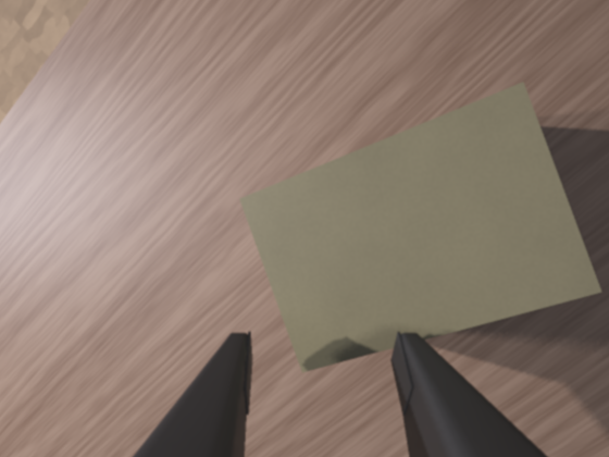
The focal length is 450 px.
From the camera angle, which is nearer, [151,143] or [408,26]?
[408,26]

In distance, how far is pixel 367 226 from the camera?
4.80 inches

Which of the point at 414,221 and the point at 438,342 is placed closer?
the point at 414,221

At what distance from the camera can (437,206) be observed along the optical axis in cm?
11.7

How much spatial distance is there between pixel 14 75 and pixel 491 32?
1258 millimetres

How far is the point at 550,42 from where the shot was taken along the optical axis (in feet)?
0.535

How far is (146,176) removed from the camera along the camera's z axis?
20.5cm

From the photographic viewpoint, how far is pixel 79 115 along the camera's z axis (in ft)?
0.696

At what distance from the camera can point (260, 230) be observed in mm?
129

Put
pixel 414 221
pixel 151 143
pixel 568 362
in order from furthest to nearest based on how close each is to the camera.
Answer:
pixel 151 143, pixel 568 362, pixel 414 221

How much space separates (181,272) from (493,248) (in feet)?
0.452

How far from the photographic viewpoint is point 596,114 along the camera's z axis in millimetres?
161

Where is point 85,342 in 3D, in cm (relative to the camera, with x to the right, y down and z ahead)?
(-10.9, 5.7, 22.0)

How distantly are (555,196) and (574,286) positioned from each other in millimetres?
22

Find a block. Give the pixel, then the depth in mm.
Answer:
(421,234), 119 mm

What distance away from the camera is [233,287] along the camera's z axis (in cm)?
19.8

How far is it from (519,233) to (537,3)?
0.099 meters

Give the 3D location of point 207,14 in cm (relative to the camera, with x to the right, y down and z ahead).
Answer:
(-4.2, -9.1, 19.3)
